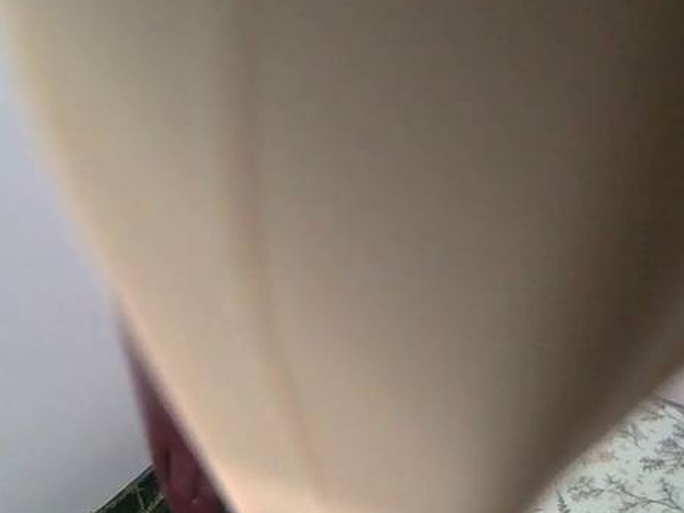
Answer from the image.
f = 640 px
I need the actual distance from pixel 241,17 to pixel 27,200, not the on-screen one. 630 mm.
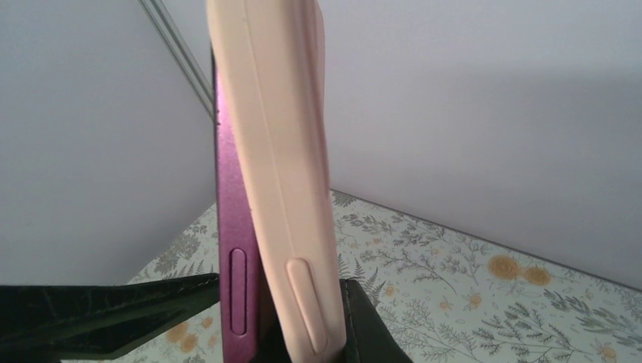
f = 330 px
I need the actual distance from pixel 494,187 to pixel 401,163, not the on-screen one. 137 mm.
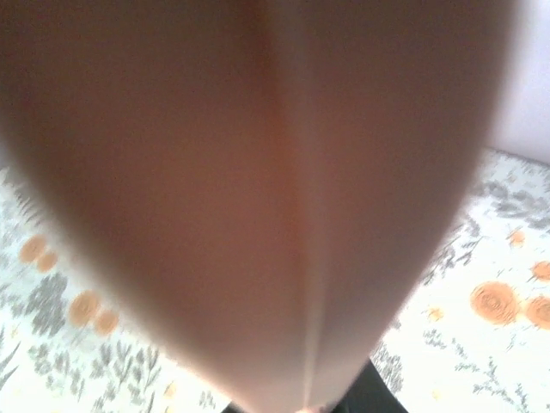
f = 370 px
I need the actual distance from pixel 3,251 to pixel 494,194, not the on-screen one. 635 mm.
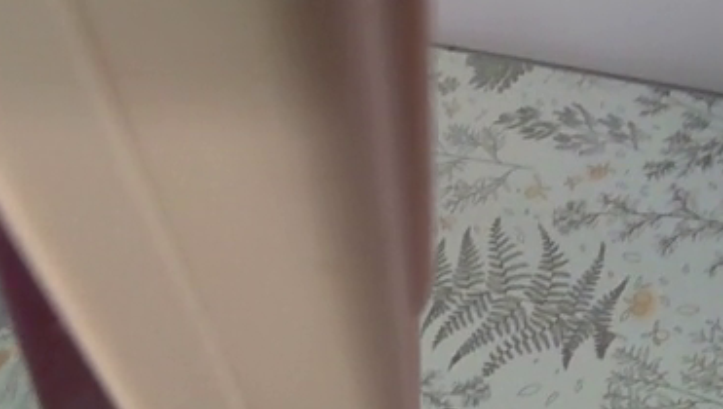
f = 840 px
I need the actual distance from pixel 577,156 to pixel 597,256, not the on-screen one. 76 mm.
